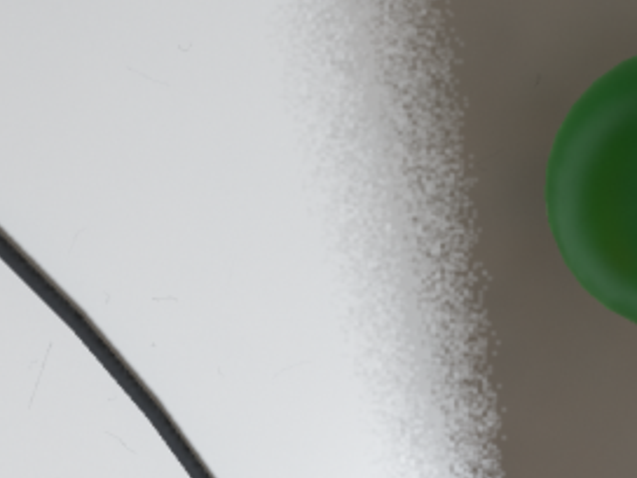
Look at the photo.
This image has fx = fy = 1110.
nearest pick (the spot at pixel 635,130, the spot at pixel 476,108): The spot at pixel 635,130
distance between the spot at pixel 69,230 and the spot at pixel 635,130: 0.13 m
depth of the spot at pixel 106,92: 0.25 m
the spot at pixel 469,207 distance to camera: 0.25 m
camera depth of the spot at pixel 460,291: 0.25 m
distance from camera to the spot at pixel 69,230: 0.26 m
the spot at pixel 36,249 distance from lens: 0.26 m
